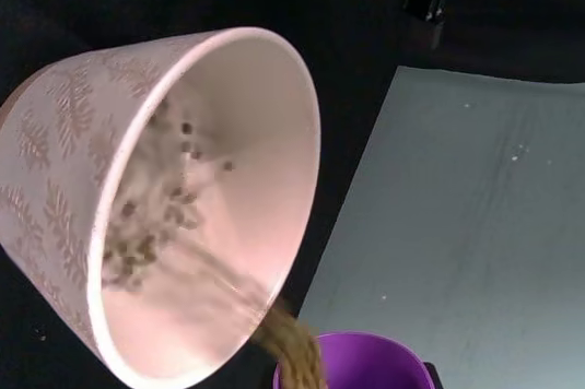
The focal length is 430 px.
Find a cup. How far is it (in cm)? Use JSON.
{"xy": [62, 137], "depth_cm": 11.9}
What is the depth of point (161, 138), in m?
0.20
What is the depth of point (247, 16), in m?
0.26
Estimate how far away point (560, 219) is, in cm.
73.4
